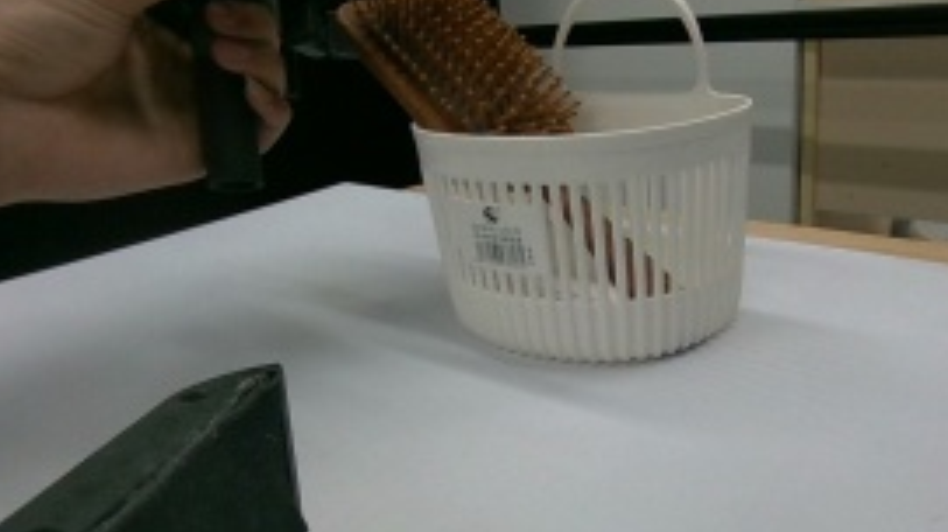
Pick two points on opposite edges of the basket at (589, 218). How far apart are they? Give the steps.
Actual size ≈ 14.3 cm
Opposite edges: (431, 212), (745, 141)
Apparent size = √((745 - 431)² + (212 - 141)²) = 322 px
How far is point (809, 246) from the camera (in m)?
0.465
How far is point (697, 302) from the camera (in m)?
0.335
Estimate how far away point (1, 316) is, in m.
0.458
